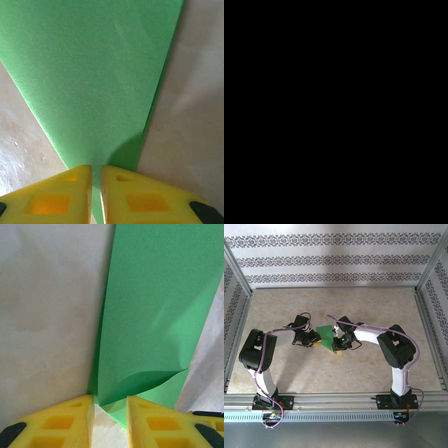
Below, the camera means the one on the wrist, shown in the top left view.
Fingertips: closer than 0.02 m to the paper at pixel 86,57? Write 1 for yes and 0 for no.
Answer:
0
